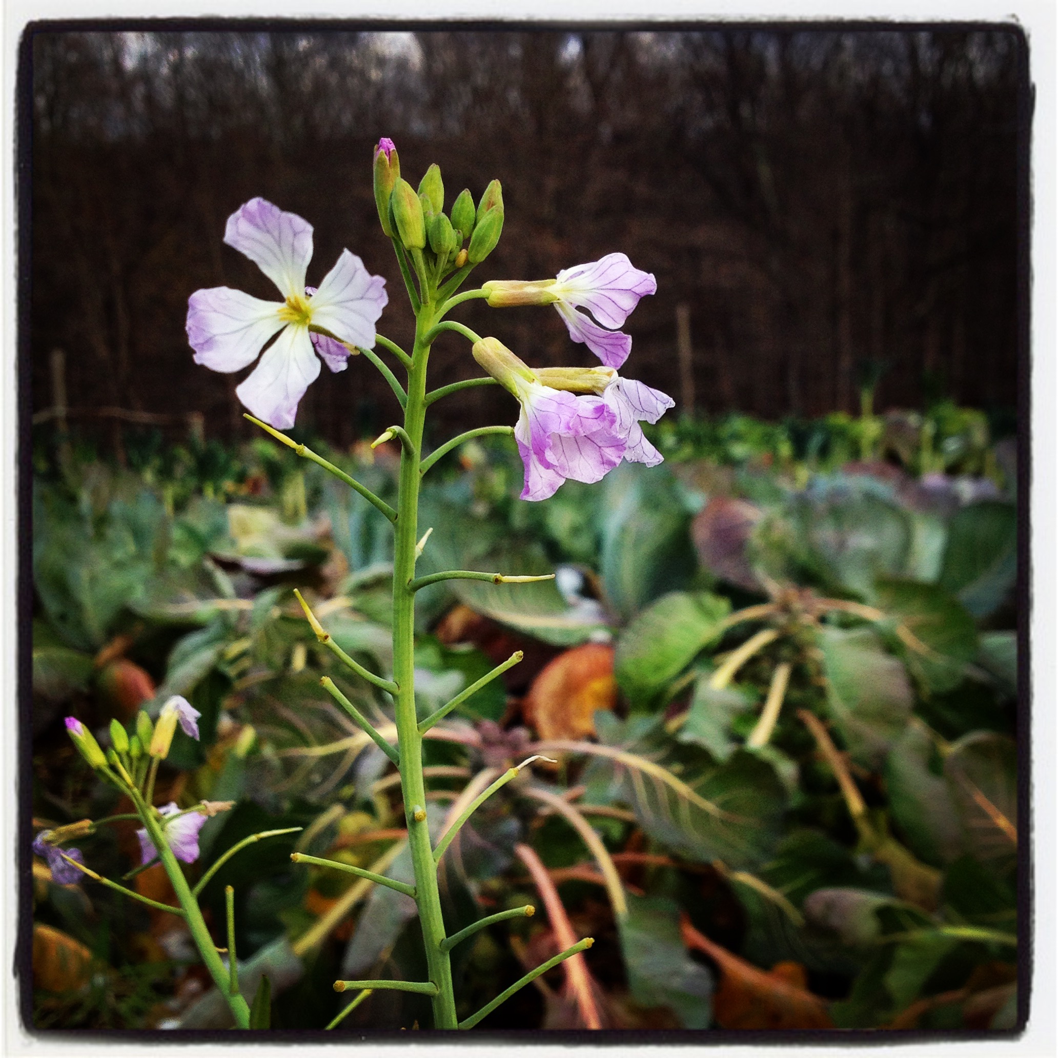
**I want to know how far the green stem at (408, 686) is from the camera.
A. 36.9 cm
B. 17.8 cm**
B. 17.8 cm

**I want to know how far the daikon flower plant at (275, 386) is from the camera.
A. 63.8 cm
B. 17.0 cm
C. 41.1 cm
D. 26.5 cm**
B. 17.0 cm

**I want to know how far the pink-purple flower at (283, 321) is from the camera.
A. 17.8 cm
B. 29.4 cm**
A. 17.8 cm

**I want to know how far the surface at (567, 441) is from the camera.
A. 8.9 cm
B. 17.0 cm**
B. 17.0 cm

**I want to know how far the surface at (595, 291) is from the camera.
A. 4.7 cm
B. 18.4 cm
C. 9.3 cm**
B. 18.4 cm

